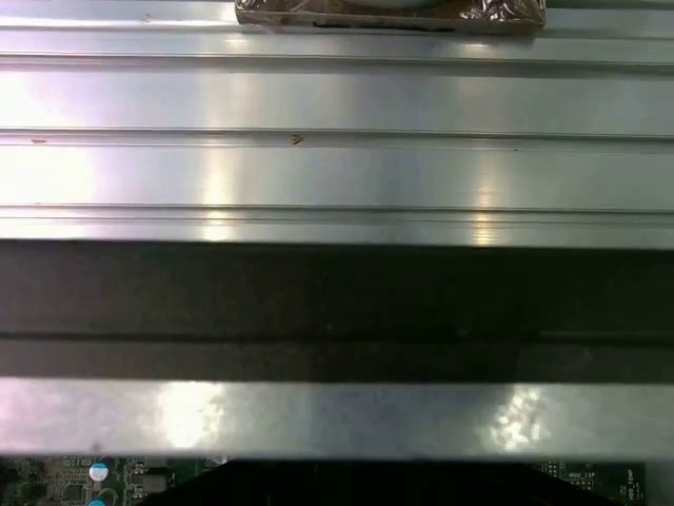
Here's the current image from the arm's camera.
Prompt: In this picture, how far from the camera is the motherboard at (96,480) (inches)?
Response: 6.8 inches

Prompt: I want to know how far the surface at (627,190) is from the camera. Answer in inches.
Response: 8.7 inches

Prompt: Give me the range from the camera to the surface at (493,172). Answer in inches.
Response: 8.8 inches

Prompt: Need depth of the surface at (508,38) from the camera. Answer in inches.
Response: 8.6 inches

